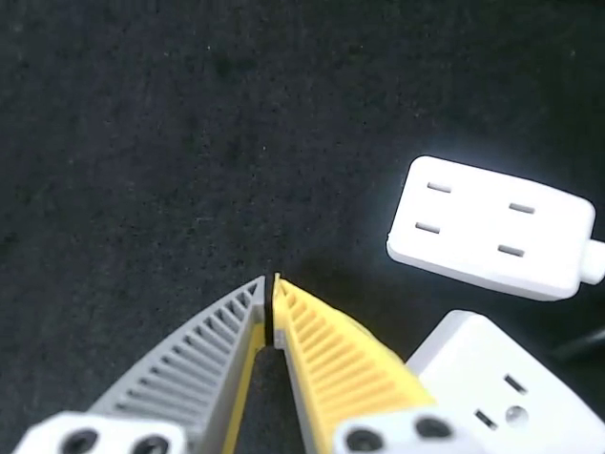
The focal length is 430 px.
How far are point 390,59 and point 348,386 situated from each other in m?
0.109

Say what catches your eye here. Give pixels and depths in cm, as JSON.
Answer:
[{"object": "flat socket block", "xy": [492, 229], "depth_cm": 11.9}, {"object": "tabletop", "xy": [140, 113], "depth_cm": 14.7}]

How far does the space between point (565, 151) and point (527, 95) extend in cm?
2.2

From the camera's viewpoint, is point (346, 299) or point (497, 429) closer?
point (497, 429)

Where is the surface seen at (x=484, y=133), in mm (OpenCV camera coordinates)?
(59, -31, 144)

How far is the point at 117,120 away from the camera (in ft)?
0.484

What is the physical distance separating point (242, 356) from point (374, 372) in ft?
0.102

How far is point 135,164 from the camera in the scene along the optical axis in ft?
0.477

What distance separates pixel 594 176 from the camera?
142mm

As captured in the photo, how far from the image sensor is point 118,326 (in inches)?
5.50

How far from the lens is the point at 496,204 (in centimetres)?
12.0

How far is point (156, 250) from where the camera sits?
0.142m

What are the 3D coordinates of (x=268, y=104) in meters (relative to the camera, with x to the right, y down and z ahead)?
(-0.012, -0.042, 0.147)

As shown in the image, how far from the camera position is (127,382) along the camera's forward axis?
0.086 m

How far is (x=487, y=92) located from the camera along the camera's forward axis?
0.146 meters

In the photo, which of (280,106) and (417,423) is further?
(280,106)

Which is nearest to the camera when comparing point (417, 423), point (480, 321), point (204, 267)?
point (417, 423)

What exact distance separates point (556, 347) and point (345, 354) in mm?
79
